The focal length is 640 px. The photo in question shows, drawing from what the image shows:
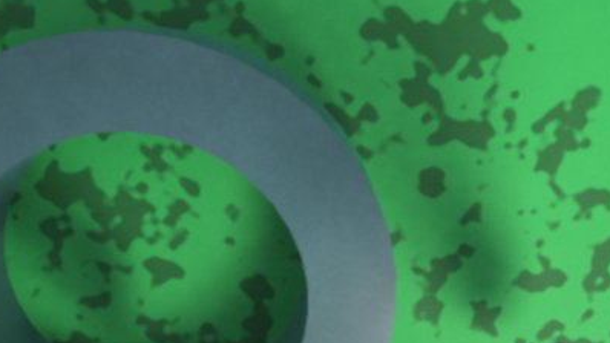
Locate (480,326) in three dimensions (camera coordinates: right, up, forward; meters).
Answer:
(0.047, -0.042, 0.169)

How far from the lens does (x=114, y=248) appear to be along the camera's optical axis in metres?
0.162

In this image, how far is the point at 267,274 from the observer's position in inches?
6.48

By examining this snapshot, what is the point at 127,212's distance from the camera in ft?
0.524

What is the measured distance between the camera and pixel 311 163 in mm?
132

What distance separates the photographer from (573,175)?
0.520 feet

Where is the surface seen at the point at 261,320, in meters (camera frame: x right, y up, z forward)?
(-0.012, -0.039, 0.168)

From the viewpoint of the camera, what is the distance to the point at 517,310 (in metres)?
0.168

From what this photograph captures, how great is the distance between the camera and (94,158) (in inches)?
6.16

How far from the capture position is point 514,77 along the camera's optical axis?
0.500 ft

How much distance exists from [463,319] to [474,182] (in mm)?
38

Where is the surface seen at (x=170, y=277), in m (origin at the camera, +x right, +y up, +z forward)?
(-0.034, -0.027, 0.164)

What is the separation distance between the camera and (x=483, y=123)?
15.5cm
